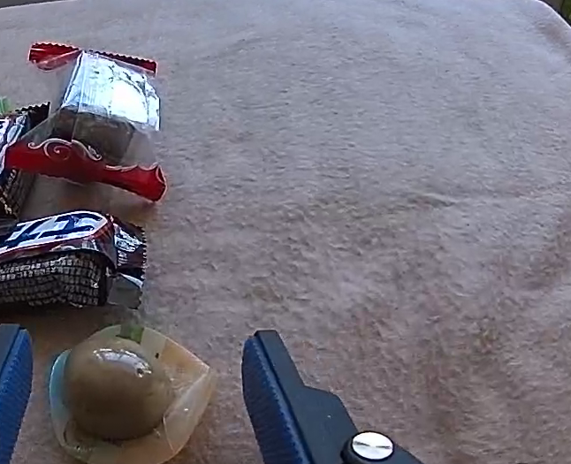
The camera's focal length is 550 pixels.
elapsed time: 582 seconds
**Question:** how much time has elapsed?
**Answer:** 582 seconds

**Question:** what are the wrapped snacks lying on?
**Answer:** a light fuzzy blanket

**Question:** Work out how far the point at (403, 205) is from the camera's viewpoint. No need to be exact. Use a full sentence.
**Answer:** The camera's distance to the point at (403, 205) comes out to 192 mm.

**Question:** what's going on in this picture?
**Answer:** a gripper with blue-padded fingers is over a light fuzzy blanket, around a brown egg-like item in clear plastic, with a few wrapped snacks nearby.

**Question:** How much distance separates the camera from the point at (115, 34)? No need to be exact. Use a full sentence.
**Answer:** The camera sees the point at (115, 34) at a depth of 266 mm.

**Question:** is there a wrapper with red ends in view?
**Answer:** yes, there is

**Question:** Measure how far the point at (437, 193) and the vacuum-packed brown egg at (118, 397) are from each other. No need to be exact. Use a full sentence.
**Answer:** Measured in 3D, the distance from the point at (437, 193) to the vacuum-packed brown egg at (118, 397) is 133 mm.

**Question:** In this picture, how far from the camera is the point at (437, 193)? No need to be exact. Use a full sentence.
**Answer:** The range from the camera to the point at (437, 193) is 198 mm.

